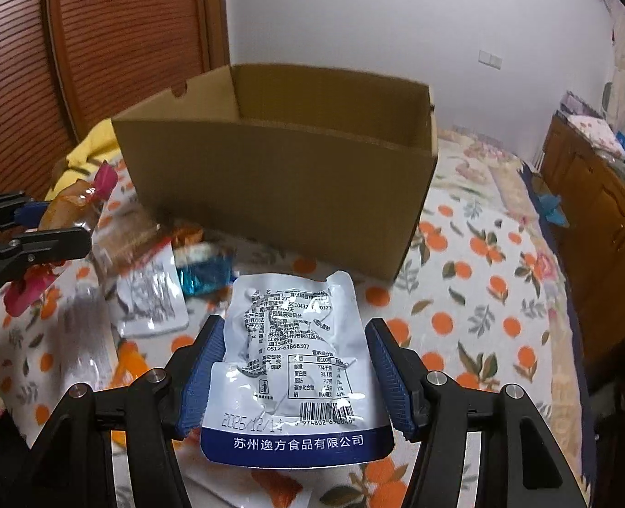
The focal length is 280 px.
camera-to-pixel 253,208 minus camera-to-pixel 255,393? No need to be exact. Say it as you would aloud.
fifteen centimetres
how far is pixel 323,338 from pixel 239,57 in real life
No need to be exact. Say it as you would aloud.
two hundred forty-four centimetres
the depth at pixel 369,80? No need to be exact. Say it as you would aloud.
thirty-two centimetres
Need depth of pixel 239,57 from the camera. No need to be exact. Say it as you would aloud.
one hundred eighty-three centimetres
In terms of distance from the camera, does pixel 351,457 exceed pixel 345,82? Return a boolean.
false
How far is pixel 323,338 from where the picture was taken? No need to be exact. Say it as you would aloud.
ten centimetres
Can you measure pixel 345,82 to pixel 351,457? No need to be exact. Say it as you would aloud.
forty centimetres
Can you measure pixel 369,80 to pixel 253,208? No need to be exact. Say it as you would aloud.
twenty-four centimetres
